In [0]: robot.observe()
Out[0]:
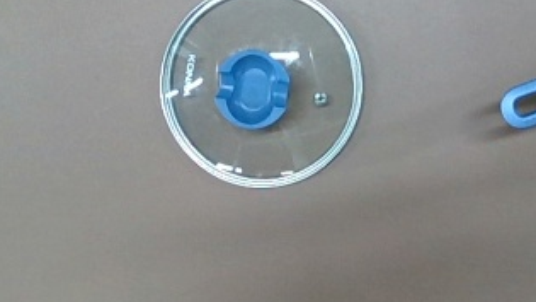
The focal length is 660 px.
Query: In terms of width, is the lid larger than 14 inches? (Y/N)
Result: N
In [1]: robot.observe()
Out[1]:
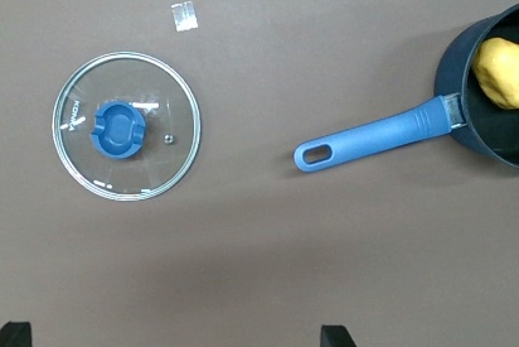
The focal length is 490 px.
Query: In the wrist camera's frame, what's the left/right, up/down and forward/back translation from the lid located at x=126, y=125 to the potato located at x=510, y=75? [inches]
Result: 15.2 right, 1.9 up, 1.5 back
